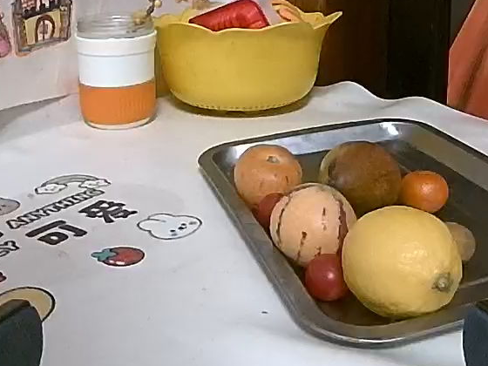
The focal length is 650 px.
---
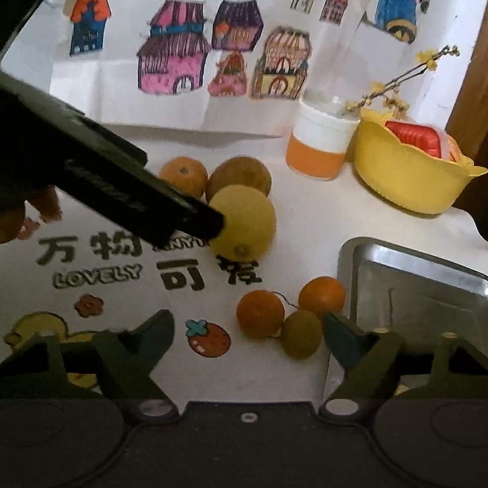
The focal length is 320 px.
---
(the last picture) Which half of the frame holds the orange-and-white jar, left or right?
Right
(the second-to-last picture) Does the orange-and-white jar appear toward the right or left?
Left
